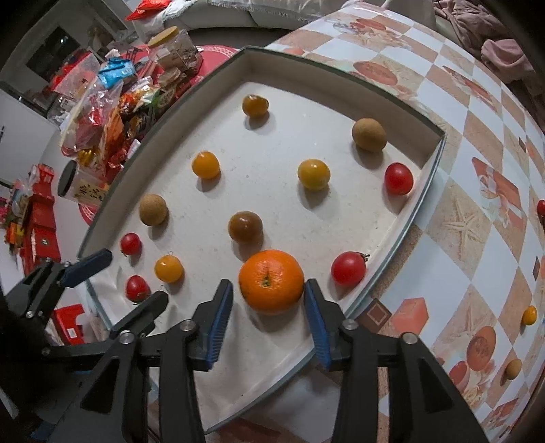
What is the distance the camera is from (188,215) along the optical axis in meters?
0.162

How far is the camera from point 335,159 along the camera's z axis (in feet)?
0.481

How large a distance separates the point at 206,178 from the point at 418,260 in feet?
0.567

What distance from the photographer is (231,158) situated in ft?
0.540

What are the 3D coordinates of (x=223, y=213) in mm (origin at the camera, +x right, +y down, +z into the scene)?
(-33, -15, 156)

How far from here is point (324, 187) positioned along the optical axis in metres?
0.144

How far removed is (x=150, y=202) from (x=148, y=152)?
0.058 m

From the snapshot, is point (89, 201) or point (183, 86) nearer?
point (89, 201)

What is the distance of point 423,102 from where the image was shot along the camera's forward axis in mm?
139

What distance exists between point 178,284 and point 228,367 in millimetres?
76

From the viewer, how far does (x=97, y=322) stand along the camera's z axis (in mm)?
167

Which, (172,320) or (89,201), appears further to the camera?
(89,201)

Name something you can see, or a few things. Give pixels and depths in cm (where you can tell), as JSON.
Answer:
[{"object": "red tomato", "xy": [347, 268], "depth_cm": 11.4}, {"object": "orange", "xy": [270, 280], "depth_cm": 10.7}, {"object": "dark brownish tomato", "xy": [245, 227], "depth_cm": 12.9}, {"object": "checkered table", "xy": [477, 143]}, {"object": "big white tray", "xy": [422, 191], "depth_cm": 10.0}]

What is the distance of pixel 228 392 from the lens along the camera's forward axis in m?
0.130

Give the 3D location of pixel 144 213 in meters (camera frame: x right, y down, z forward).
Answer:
(-0.100, -0.016, 0.149)

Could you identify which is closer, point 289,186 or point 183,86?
point 289,186

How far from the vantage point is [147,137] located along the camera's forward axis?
155 millimetres

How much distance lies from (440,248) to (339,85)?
0.157 metres
